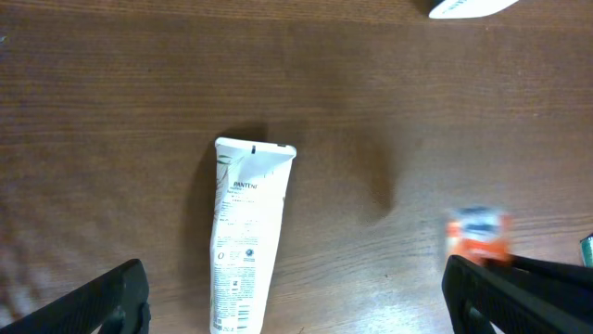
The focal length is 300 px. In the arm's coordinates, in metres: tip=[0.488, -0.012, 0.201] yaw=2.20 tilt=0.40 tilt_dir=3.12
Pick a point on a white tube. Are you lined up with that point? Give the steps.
White tube: pixel (254, 162)
Where the gripper would land: (245, 178)
Error right in the image ≈ 0.009 m
Error up in the image ≈ 0.014 m
Image right, in the arm's axes = (cos(yaw), sin(yaw)) = (cos(2.20), sin(2.20)) = (-0.589, 0.808)
Image up, in the arm's axes = (-sin(yaw), cos(yaw)) = (-0.808, -0.589)
Move = error right × image right + error up × image up = 0.009 × (-0.589, 0.808) + 0.014 × (-0.808, -0.589) = (-0.017, -0.001) m
New position = tip + move = (0.488, -0.012) + (-0.017, -0.001) = (0.471, -0.013) m
Length of the move = √((-0.017)² + (-0.001)²) = 0.017 m
Lined up (within 0.02 m)? 0.017 < 0.02, so yes
